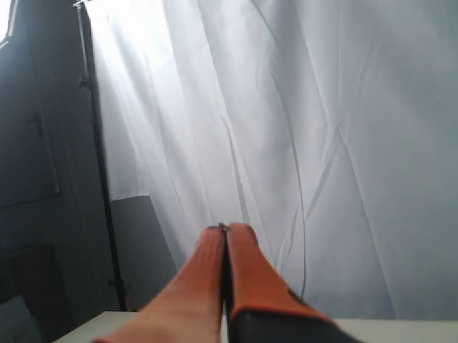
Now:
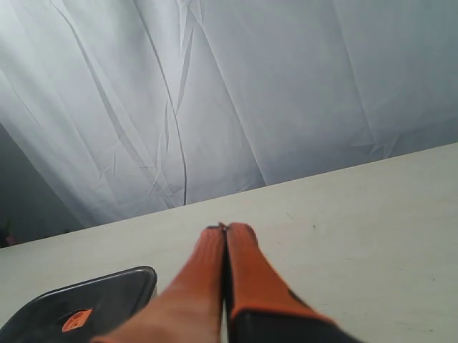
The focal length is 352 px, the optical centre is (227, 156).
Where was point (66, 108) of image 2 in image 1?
[206, 196]
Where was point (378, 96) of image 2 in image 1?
out of view
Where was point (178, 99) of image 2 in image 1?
[310, 206]
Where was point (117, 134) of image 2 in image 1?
hidden
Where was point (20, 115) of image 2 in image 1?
[168, 195]
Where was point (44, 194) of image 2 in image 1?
[167, 267]
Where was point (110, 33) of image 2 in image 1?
[259, 141]
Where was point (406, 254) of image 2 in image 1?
out of view
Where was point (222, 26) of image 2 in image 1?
[367, 147]
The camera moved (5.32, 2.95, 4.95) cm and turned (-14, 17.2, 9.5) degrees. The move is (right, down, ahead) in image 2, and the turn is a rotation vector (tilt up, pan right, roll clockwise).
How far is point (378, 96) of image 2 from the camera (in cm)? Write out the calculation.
Same point in image 1: out of view, so can't triangulate
Depth by eye ~ 70.0 cm
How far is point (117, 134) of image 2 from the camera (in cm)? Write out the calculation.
Same point in image 1: hidden, so can't triangulate
Depth by eye ~ 92.1 cm
